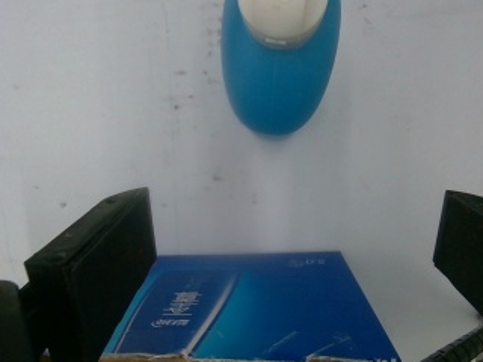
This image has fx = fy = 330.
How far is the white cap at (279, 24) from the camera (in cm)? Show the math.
Real size ≈ 2.6 cm
Edge pixels: (246, 24), (317, 24)
Apparent size = 317 − 246 = 71 px
Distance from the camera = focal length × real size / apparent size = 330 × 2.6 / 71 = 12.1 cm
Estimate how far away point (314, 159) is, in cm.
31.8
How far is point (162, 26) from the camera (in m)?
0.31
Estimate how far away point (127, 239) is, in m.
0.08
